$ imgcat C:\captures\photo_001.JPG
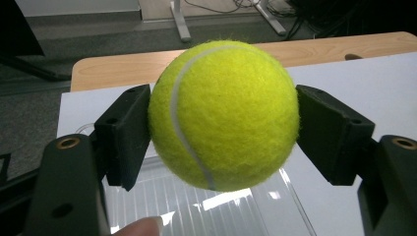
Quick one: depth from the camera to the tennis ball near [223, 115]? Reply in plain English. Estimated at 8.0cm.
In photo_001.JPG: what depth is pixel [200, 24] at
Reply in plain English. Close to 170.8cm.
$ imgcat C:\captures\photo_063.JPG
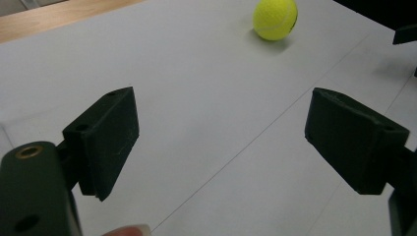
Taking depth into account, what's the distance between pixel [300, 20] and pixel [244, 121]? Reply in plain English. Close to 27.2cm.
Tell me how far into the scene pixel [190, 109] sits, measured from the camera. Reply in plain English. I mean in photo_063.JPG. Looks like 24.4cm.
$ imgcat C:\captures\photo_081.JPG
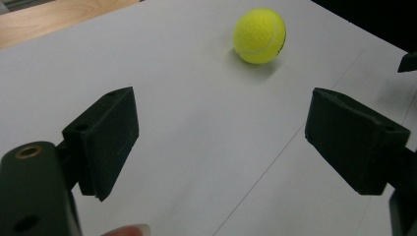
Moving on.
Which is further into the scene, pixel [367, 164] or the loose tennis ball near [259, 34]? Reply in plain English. The loose tennis ball near [259, 34] is the farther one.
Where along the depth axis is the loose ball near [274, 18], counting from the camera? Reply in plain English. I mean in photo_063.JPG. It's roughly 30.1cm from the lens.
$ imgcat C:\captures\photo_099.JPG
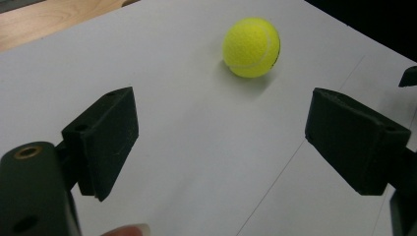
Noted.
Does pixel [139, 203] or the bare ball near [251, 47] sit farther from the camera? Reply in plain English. That's the bare ball near [251, 47].
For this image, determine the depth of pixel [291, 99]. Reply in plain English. About 26.2cm.
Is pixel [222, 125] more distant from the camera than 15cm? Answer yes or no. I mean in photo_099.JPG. yes
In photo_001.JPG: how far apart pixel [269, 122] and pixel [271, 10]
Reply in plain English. Looks like 219.8cm.
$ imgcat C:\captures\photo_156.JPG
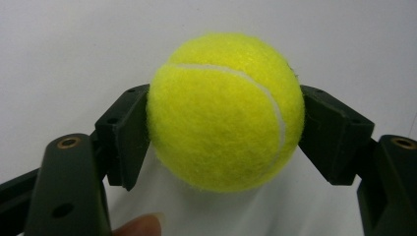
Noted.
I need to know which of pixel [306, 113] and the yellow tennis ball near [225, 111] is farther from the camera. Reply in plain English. My answer is pixel [306, 113].
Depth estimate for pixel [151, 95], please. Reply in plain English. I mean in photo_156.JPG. Approximately 9.2cm.
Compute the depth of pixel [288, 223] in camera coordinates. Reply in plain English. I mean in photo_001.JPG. 21.9cm from the camera.
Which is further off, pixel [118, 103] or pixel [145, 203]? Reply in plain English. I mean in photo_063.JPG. Pixel [145, 203] lies farther out.
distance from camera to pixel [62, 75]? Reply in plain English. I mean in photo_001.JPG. Estimated at 120.2cm.
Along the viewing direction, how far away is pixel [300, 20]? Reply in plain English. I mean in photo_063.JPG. About 39.6cm from the camera.
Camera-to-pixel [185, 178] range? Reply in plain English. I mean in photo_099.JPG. Looks like 18.9cm.
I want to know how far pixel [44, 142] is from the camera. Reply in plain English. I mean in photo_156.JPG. The depth is 10.9cm.
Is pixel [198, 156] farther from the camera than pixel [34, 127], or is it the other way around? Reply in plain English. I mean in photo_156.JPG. Pixel [34, 127], by depth.
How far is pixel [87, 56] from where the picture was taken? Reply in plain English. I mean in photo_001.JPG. That's 134.8cm.
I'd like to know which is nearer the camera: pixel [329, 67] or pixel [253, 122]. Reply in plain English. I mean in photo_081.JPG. The nearer one is pixel [253, 122].
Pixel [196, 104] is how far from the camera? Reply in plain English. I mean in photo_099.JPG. Estimated at 23.3cm.
